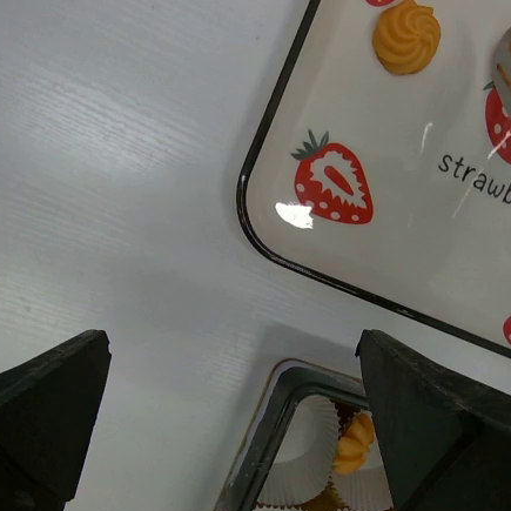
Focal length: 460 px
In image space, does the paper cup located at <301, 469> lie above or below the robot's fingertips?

Below

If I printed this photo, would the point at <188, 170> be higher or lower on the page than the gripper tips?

Higher

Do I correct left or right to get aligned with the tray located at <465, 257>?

Right

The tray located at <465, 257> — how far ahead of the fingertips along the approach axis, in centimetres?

13.7 cm

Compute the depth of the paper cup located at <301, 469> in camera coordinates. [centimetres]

32.2 cm

